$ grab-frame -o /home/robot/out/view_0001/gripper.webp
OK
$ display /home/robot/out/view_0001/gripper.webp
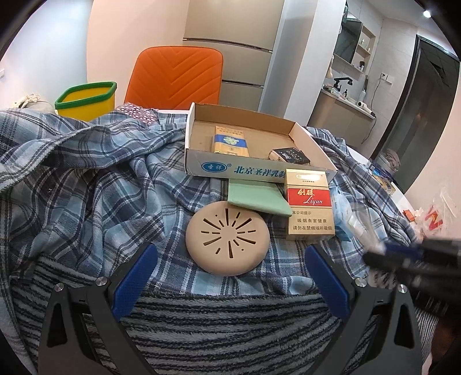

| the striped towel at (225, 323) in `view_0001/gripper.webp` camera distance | 4 inches |
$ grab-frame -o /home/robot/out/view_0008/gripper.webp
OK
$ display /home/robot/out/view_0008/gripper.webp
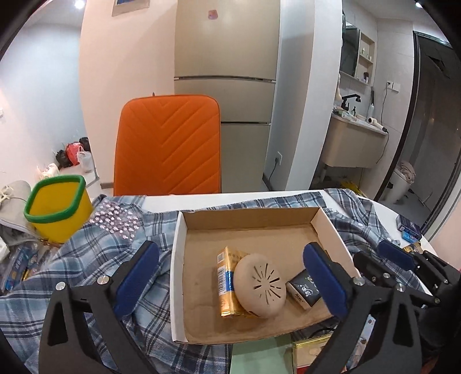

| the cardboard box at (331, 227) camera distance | 10 inches |
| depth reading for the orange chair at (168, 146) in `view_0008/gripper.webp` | 19 inches |
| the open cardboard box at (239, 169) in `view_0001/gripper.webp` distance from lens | 9 inches |
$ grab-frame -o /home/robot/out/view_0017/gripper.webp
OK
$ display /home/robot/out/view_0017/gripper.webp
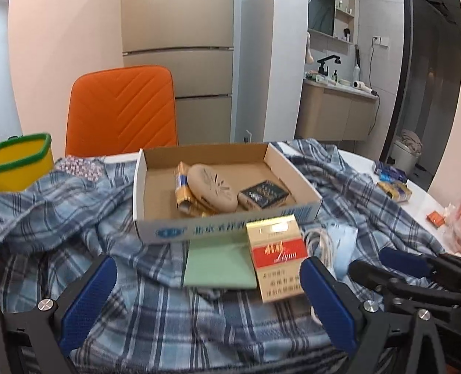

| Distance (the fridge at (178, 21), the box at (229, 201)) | 36 inches |
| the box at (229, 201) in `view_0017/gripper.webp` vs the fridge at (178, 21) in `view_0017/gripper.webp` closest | the box |
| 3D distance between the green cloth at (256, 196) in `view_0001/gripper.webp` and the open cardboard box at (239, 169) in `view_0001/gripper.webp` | 2 inches |
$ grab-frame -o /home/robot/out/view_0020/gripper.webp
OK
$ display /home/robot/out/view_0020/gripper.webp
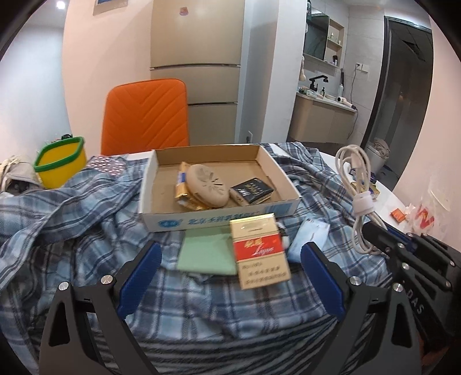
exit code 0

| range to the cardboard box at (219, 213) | 9 inches |
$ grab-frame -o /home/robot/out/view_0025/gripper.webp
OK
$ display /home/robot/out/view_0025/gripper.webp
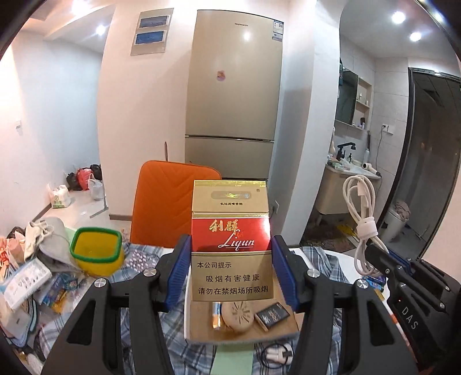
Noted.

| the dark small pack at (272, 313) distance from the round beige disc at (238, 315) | 3 inches |
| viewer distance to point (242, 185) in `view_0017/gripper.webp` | 14 inches |
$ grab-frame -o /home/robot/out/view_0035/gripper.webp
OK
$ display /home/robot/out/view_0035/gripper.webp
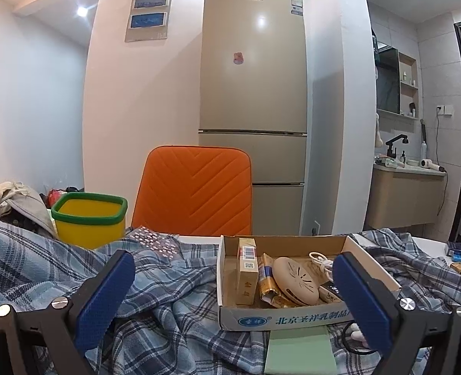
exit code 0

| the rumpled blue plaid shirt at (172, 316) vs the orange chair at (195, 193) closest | the rumpled blue plaid shirt |
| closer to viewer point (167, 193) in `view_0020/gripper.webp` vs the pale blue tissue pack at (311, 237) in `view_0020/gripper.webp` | the pale blue tissue pack at (311, 237) in `view_0020/gripper.webp` |
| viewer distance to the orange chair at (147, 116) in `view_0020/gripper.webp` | 21 inches |
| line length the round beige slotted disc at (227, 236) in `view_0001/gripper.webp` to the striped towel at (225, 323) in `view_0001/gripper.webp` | 3 inches |
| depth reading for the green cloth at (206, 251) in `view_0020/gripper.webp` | 8 inches |
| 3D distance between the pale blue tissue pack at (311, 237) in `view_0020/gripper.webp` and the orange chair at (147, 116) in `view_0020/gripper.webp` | 24 inches |
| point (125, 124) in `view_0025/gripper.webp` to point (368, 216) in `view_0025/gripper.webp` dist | 65 inches |
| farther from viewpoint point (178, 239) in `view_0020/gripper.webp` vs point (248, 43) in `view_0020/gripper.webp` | point (248, 43) in `view_0020/gripper.webp` |
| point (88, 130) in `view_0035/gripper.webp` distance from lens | 58 inches |
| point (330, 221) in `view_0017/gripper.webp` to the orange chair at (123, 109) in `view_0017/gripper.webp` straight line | 24 inches |
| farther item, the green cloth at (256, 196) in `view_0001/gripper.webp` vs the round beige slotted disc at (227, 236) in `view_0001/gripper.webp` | the green cloth |
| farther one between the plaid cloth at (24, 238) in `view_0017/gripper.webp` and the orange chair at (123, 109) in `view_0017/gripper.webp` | the orange chair |
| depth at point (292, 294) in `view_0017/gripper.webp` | 7 inches |
